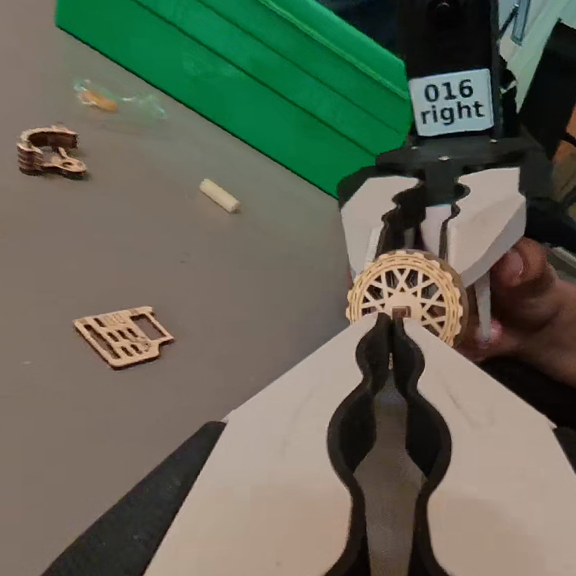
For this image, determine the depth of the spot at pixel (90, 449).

205 millimeters

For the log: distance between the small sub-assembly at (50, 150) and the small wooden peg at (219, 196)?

94 millimeters

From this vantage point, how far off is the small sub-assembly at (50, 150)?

357 millimeters

